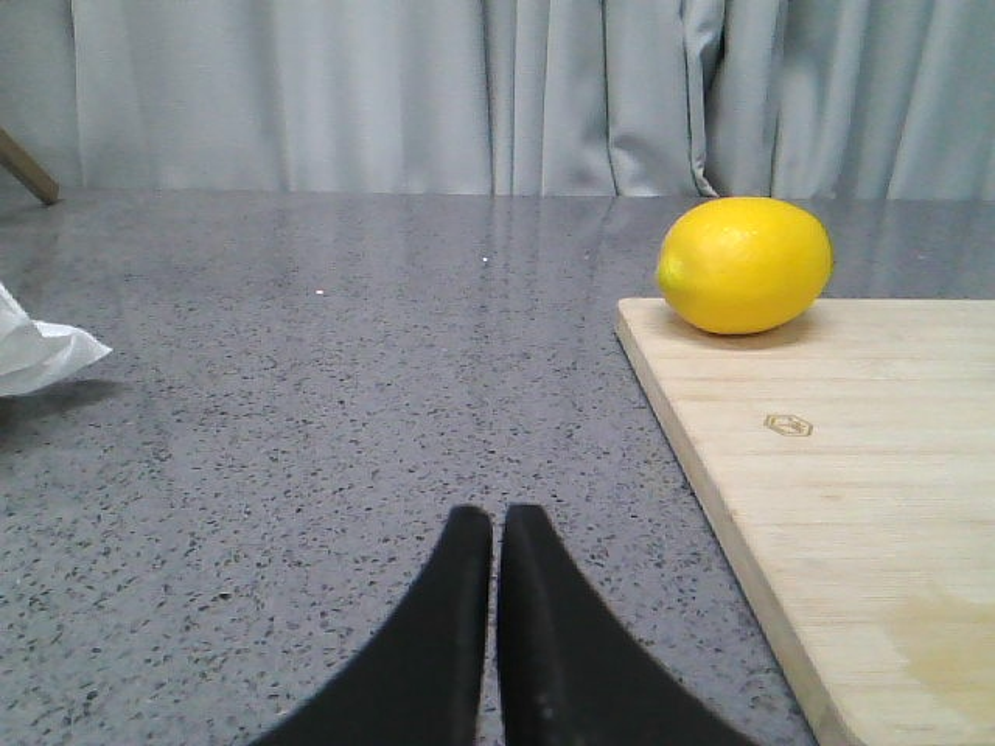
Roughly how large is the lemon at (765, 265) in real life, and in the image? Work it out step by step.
Actual span ~ 7.9 cm
Opposite edges: (658, 265), (832, 265)
Apparent span = 832 - 658 = 174 px
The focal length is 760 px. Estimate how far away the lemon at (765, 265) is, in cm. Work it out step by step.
Distance from the camera = focal length * actual span / apparent span = 760 * 7.9 / 174 = 34.5 cm
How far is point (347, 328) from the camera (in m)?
0.415
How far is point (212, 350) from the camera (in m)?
0.386
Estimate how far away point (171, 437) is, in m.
0.307
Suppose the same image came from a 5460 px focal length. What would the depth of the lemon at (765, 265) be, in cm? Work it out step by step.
Distance from the camera = focal length * actual span / apparent span = 5460 * 7.9 / 174 = 247.9 cm
